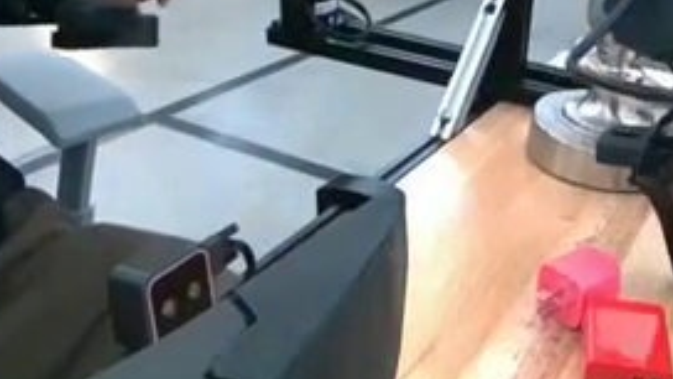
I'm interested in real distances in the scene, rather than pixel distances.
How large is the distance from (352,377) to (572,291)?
1.236 ft

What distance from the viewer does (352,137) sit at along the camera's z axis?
2.449 metres

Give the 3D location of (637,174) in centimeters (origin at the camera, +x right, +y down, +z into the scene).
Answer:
(17.5, -0.7, 44.6)

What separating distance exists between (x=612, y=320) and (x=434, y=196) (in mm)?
197

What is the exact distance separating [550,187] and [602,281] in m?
0.165

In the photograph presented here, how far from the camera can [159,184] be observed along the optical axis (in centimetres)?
221.0

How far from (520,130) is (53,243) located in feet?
1.204

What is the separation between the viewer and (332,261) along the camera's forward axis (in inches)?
3.34

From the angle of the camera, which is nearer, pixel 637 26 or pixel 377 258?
pixel 377 258

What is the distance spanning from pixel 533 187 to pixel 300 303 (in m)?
0.536

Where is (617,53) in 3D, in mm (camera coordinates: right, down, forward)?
(214, -102, 578)

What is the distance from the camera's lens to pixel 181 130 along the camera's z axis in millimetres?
2493

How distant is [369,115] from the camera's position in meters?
2.575

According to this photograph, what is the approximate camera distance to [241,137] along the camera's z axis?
8.050ft

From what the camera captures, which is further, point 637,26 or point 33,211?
point 33,211

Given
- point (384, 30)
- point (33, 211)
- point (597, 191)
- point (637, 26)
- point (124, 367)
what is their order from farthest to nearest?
1. point (384, 30)
2. point (33, 211)
3. point (597, 191)
4. point (637, 26)
5. point (124, 367)

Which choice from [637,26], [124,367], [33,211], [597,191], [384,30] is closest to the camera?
[124,367]

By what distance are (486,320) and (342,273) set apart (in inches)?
15.38

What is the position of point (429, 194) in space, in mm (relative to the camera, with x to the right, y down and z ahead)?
(69, 3, 585)

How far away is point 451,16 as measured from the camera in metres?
3.324

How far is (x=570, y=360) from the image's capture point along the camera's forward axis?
0.425 metres

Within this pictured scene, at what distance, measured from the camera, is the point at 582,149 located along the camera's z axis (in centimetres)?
58.3
